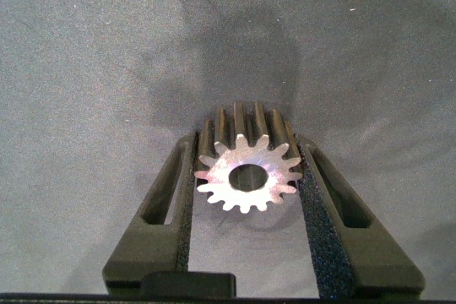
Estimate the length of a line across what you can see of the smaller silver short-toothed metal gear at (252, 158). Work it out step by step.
Actual size ≈ 3.9 cm
Endpoints: (198, 156), (299, 160)
Apparent size = √((299 − 198)² + (160 − 156)²) = 101 px
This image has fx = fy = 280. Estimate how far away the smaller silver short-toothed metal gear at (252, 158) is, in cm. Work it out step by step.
Depth = focal length × actual size / apparent size = 280 × 3.9 / 101 = 10.8 cm
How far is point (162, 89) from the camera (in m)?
0.110
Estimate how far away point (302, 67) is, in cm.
10.4
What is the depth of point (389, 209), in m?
0.155
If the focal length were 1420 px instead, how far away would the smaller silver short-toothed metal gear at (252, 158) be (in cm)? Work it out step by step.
Depth = focal length × actual size / apparent size = 1420 × 3.9 / 101 = 54.8 cm
